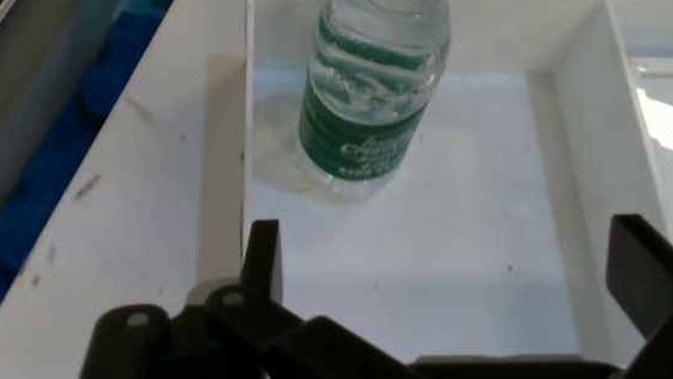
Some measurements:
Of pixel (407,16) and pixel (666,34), pixel (666,34) is lower.
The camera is 14.8 inches above the table.
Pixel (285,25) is 2.0 inches above the table.
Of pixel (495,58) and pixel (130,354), pixel (130,354) is higher.
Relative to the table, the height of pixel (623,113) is 2.3 inches.
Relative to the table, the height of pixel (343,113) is 3.8 inches.
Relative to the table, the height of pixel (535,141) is 0.0 inches.
